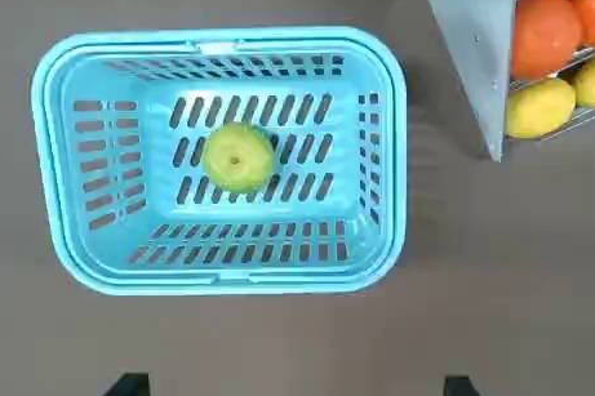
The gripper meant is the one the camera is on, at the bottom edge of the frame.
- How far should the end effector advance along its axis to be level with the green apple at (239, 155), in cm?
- 40 centimeters forward.
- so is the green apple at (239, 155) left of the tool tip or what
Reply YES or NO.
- YES
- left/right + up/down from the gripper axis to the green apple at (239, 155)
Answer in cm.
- 9 centimeters left; 7 centimeters up.
